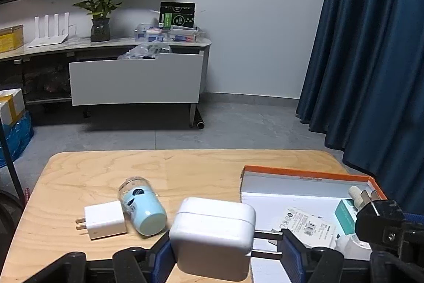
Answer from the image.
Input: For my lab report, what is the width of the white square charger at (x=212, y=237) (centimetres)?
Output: Looks like 3.8 centimetres.
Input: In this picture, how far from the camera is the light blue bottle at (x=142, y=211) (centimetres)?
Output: It's roughly 30.2 centimetres from the lens.
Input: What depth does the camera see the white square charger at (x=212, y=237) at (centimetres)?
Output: It's about 11.9 centimetres away.
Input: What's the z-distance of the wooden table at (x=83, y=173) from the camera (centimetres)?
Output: I'd estimate 40.3 centimetres.
